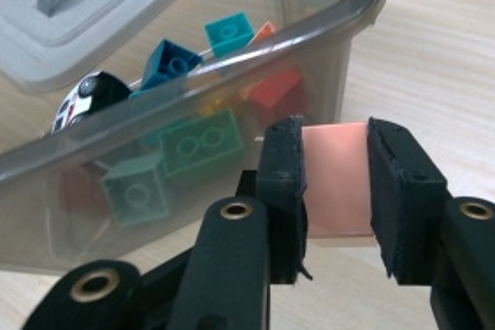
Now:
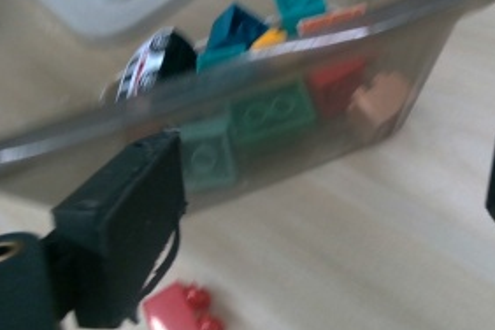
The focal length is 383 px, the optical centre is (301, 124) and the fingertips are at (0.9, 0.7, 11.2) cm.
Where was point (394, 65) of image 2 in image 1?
[310, 84]
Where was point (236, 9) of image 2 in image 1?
[166, 44]
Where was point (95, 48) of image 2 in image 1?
[33, 94]
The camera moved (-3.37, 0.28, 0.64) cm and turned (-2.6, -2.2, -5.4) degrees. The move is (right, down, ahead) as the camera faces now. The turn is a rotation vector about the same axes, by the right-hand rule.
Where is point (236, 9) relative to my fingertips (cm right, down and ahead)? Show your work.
In image 1: (166, 44)
Lens distortion: small
Without the rotation = (166, 44) rotated by (2.6, 2.2, 5.4) degrees = (190, 15)
Parallax in x = 190 − 236 = -46 px
Pixels from centre = 190 − 301 = -111 px
Depth = (focal length × move right − pixels from centre × move ahead) / parallax = (383 × (-3.37) − (-111) × 0.64) / (-46) = (-1290.71 − (-71.04)) / (-46) = -1219.67 / (-46) = 26.5 cm
Right of the camera = (x − centre x) × depth / focal length = (236 − 301) × 26.5 / 383 = -4.5 cm
Down from the camera = (y − centre y) × depth / focal length = (9 − 124) × 26.5 / 383 = -8.0 cm
From the fingertips = (right, down, depth) − fingertips = (-4.5, -8.0, 26.5) − (0.9, 0.7, 11.2) = (-5.4, -8.7, 15.3) cm
Would the fingertips close on that exact spot? no
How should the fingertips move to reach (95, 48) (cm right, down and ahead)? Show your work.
In image 1: (33, 94)
Lens distortion: small
Without the rotation = (33, 94) rotated by (2.6, 2.2, 5.4) degrees = (58, 53)
Parallax in x = 58 − 95 = -37 px
Pixels from centre = 58 − 301 = -243 px
Depth = (focal length × move right − pixels from centre × move ahead) / parallax = (383 × (-3.37) − (-243) × 0.64) / (-37) = (-1290.71 − (-155.52)) / (-37) = -1135.19 / (-37) = 30.7 cm
Right of the camera = (x − centre x) × depth / focal length = (95 − 301) × 30.7 / 383 = -16.5 cm
Down from the camera = (y − centre y) × depth / focal length = (48 − 124) × 30.7 / 383 = -6.1 cm
From the fingertips = (right, down, depth) − fingertips = (-16.5, -6.1, 30.7) − (0.9, 0.7, 11.2) = (-17.4, -6.8, 19.5) cm
Would the fingertips close on that exact spot? no
